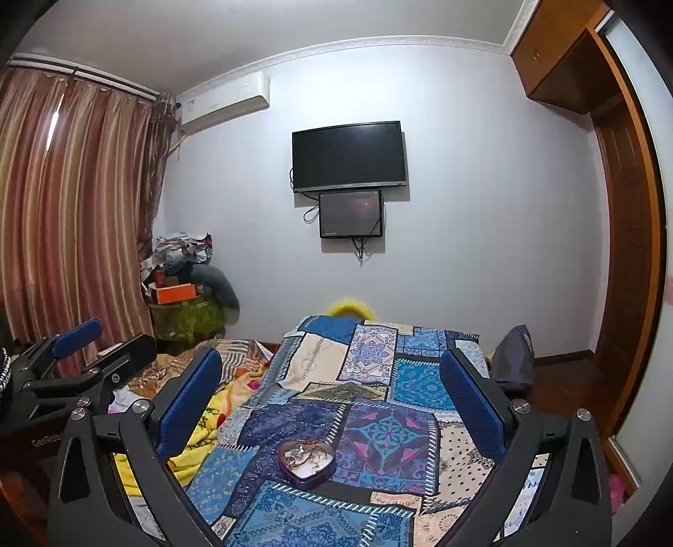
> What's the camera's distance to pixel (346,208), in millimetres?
1548
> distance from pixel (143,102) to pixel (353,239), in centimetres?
234
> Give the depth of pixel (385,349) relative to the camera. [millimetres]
891
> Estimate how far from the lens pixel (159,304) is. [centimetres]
150
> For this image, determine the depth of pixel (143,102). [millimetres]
1519
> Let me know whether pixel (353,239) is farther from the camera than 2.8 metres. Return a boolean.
false
